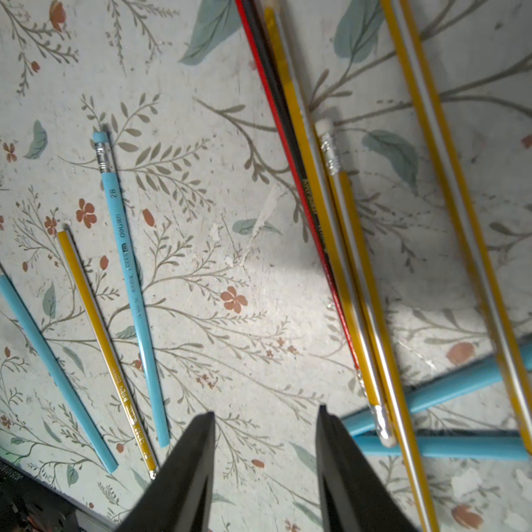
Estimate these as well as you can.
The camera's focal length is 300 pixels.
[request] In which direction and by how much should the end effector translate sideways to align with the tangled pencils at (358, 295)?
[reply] Close to 0.035 m right.
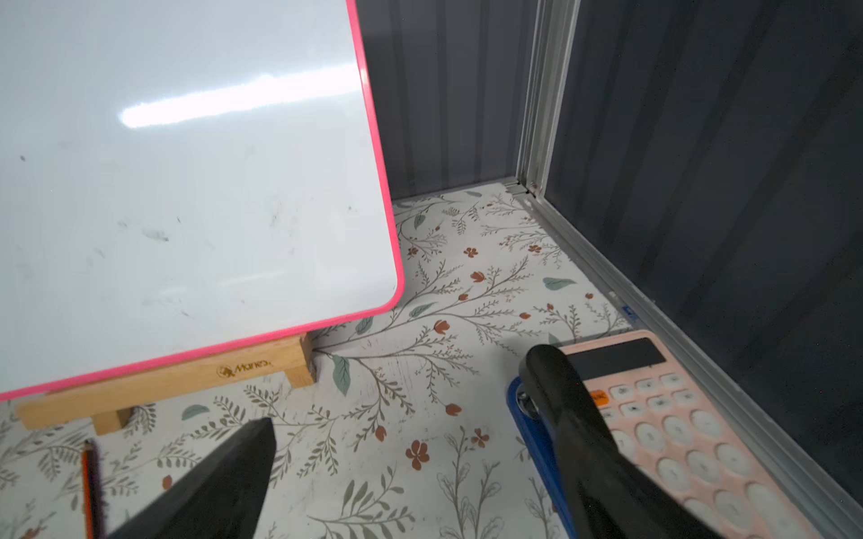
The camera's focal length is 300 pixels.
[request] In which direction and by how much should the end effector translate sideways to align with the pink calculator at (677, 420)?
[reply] Close to 0.165 m right.
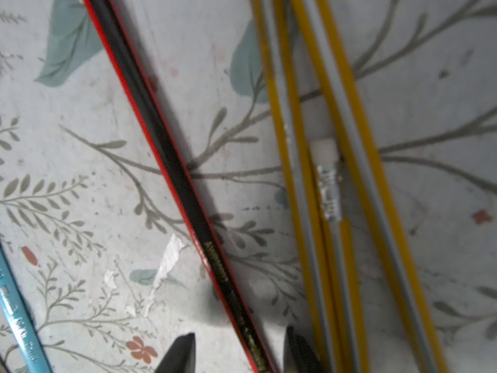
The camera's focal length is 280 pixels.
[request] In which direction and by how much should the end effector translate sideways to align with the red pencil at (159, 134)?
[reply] Close to 0.025 m left.
